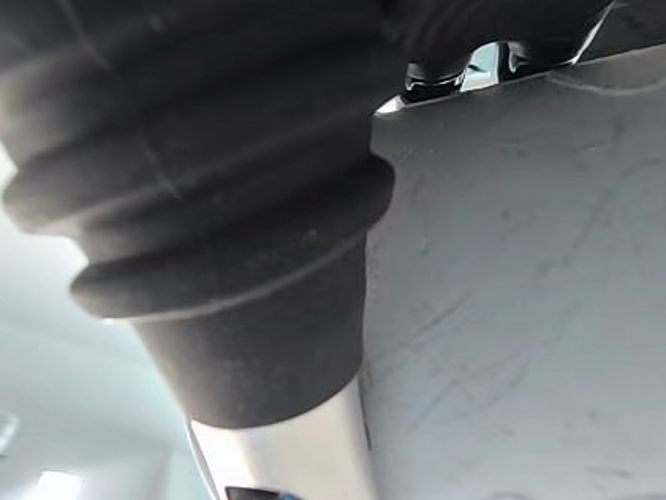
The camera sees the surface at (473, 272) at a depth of 3.4 inches.
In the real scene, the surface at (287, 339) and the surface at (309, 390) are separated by 0.4 inches, point to point.
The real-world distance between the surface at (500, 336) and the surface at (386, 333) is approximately 0.7 inches.
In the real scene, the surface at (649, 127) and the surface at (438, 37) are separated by 1.5 inches, point to point.
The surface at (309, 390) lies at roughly 2.8 inches from the camera.
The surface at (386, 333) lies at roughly 3.3 inches from the camera.
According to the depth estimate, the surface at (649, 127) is 3.5 inches from the camera.
